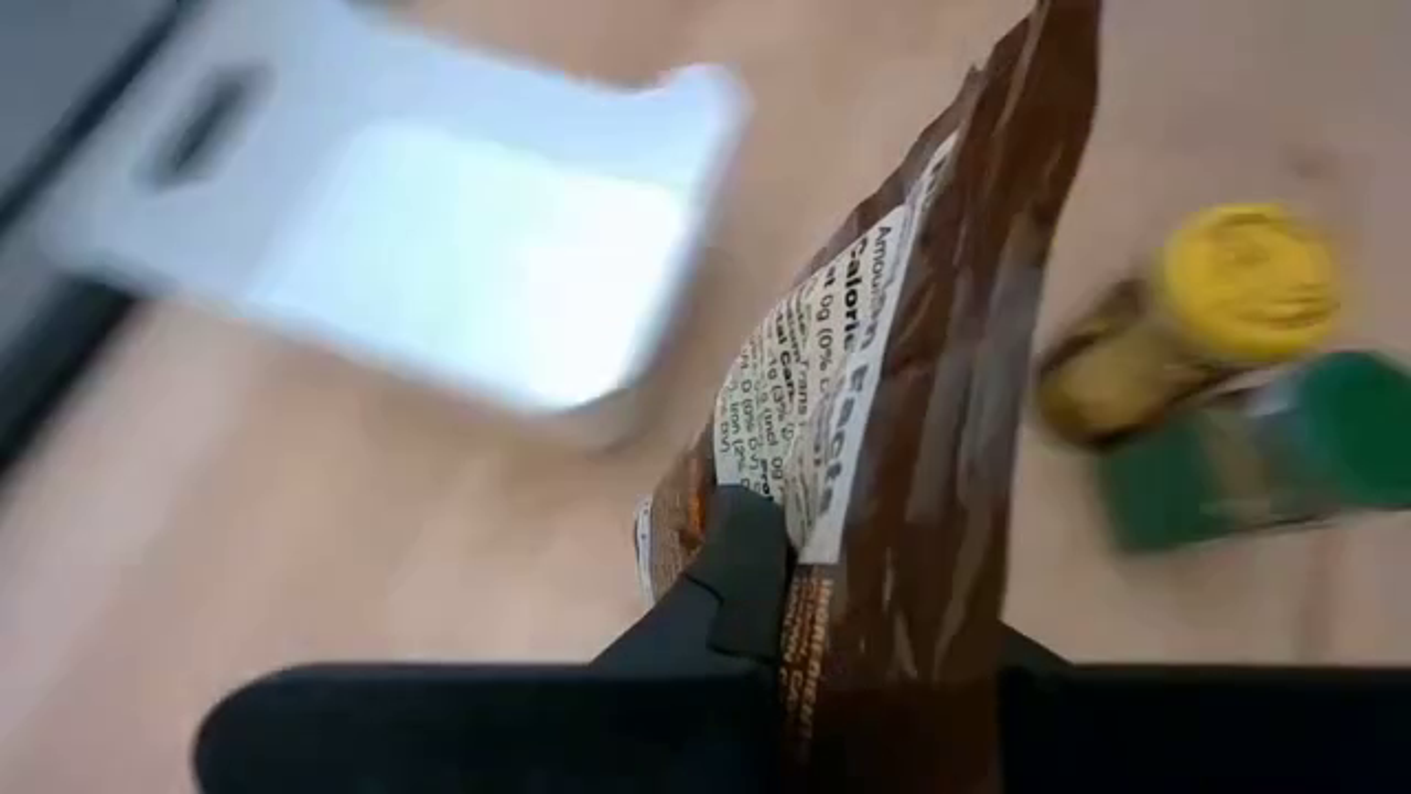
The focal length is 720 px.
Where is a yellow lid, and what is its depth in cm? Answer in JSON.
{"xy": [1246, 274], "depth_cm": 19.9}
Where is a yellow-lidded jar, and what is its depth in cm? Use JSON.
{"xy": [1226, 312], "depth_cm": 19.7}
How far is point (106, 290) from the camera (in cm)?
29.7
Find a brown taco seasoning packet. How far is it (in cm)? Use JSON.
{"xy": [865, 420], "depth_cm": 7.5}
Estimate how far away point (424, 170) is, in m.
0.326
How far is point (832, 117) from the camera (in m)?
0.346
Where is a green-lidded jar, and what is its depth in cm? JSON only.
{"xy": [1286, 453], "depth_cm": 19.0}
